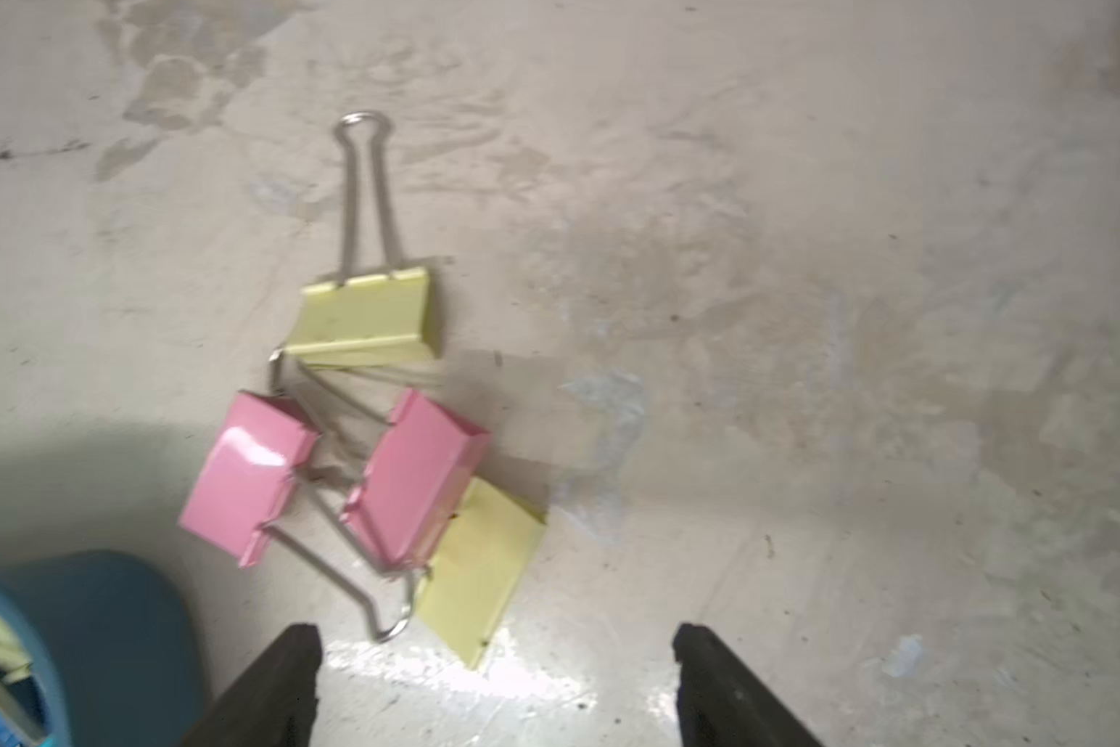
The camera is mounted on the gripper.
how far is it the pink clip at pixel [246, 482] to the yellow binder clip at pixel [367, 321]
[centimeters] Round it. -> 7 cm.
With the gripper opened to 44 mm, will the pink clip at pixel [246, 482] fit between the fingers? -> Yes.
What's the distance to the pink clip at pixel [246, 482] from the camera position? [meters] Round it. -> 0.18 m.
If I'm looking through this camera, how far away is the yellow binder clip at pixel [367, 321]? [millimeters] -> 179 mm.
